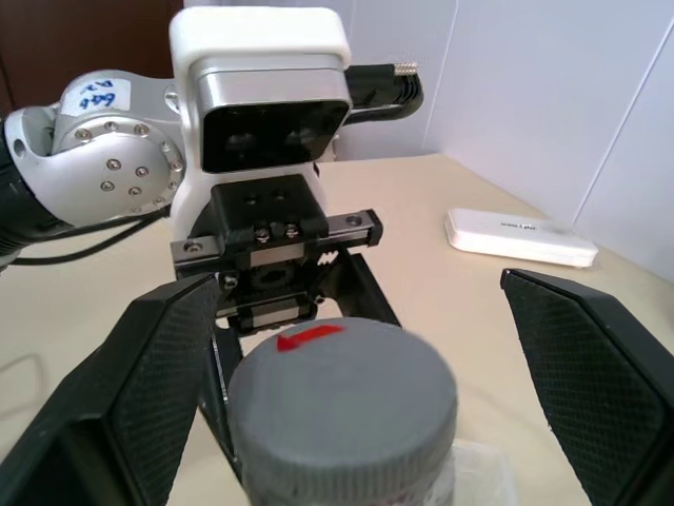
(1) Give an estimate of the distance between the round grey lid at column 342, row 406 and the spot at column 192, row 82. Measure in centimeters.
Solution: Approximately 8.5cm.
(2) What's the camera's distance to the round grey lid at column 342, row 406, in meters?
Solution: Somewhere near 0.078m.
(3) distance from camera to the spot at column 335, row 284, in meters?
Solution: 0.175m from the camera.
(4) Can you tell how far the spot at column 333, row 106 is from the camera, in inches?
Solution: It's about 4.4in away.
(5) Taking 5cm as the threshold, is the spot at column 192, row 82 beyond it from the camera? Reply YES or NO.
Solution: YES.
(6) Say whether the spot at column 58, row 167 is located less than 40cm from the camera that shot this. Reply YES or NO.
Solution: YES.
